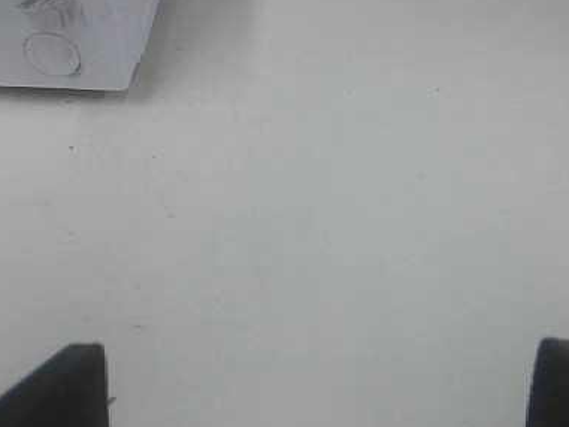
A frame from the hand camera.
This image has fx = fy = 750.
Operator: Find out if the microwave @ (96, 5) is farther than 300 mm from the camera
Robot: yep
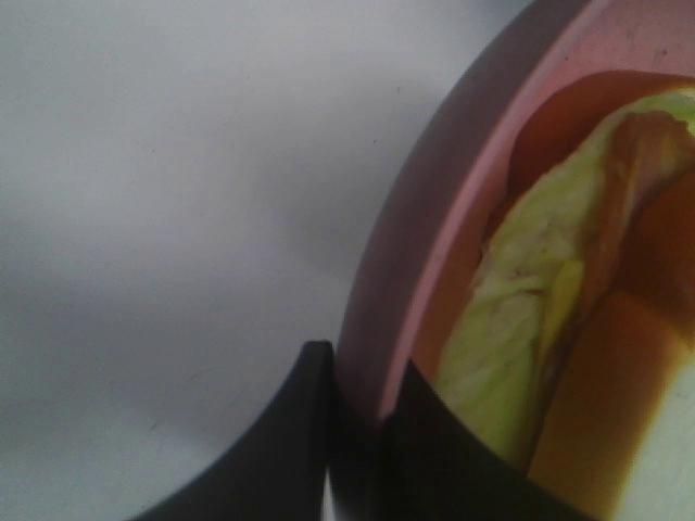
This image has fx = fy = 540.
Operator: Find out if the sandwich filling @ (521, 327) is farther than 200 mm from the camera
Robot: nope
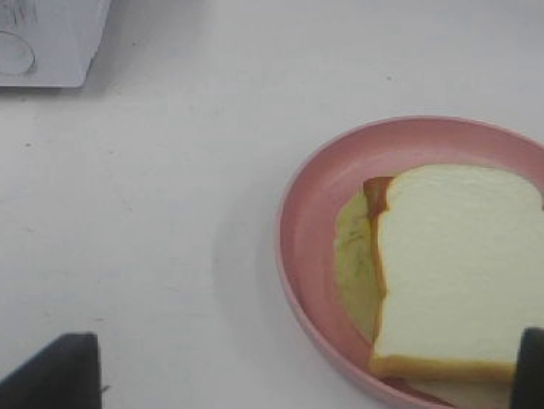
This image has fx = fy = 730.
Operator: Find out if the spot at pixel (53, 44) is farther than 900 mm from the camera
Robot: nope
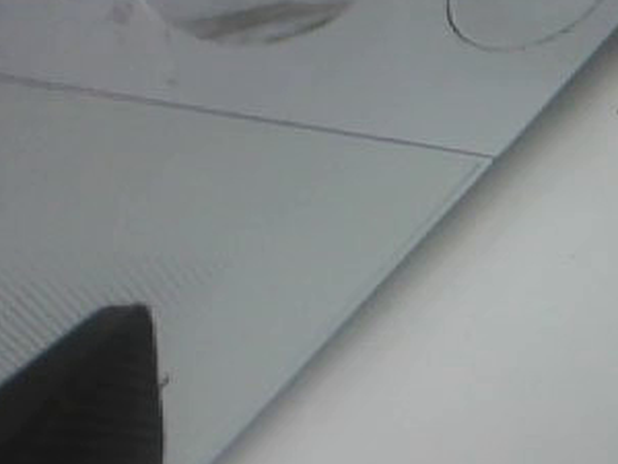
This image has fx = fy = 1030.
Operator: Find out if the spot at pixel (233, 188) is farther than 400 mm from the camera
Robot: nope
